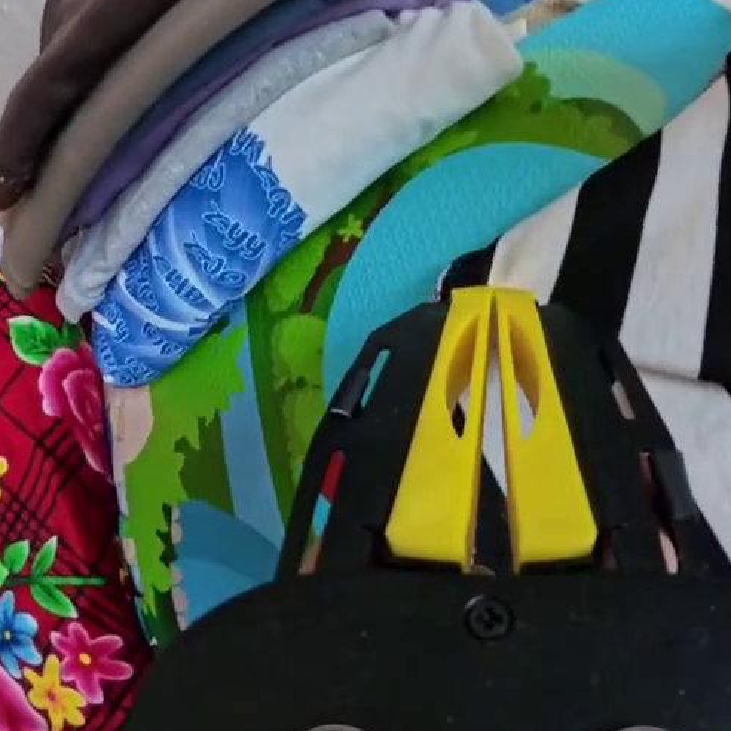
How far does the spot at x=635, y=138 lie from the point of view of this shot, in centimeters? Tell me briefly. The spot at x=635, y=138 appears at a camera distance of 17.0 cm.
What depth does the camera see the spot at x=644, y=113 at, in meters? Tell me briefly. The spot at x=644, y=113 sits 0.167 m from the camera.
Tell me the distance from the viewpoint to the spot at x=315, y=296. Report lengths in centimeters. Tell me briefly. The spot at x=315, y=296 sits 28.9 cm from the camera.
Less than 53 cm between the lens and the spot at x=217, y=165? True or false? True.
